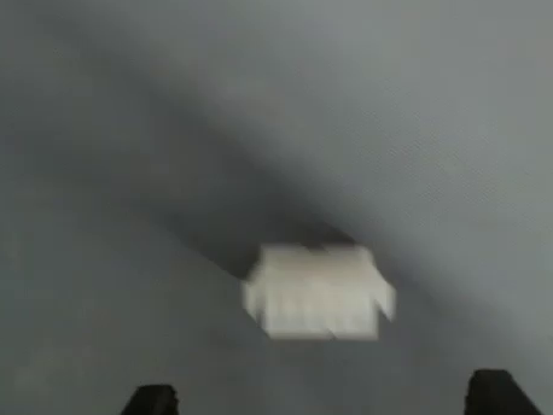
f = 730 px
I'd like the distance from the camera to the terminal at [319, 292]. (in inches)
5.8 inches.

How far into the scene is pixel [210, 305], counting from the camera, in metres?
0.169 metres.

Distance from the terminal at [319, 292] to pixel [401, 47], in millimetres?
53 millimetres.

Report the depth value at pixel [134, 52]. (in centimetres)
15.3 centimetres.

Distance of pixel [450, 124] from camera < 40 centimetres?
Yes.

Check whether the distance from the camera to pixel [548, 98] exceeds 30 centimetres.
No.

